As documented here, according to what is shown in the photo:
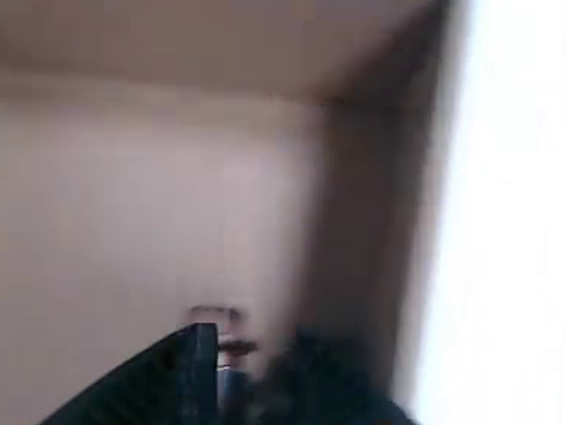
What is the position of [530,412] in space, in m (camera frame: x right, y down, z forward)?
(0.059, 0.048, 0.164)

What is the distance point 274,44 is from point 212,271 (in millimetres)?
63

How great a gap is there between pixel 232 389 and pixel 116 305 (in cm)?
6.1

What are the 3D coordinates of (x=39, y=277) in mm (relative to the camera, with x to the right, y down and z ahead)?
(-67, 18, 183)

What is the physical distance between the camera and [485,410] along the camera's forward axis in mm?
164

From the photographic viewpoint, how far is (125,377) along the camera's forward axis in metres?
0.12

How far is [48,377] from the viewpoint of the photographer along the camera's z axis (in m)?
0.17

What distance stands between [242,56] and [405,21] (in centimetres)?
4.5

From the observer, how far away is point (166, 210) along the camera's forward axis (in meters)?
0.19

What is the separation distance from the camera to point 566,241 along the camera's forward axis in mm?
179

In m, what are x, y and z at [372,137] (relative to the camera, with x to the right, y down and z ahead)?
(0.025, -0.021, 0.195)

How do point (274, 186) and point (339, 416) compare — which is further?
point (274, 186)

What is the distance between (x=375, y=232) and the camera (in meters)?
0.18

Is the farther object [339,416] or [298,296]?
[298,296]

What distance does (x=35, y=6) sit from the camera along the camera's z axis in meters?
0.18

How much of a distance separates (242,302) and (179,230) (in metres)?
0.03

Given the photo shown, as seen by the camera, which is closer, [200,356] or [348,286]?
[200,356]

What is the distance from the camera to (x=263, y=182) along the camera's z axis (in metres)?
0.19

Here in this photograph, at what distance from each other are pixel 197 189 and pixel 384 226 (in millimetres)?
53

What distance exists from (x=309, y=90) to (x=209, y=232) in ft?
0.16

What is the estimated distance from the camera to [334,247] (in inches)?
7.22
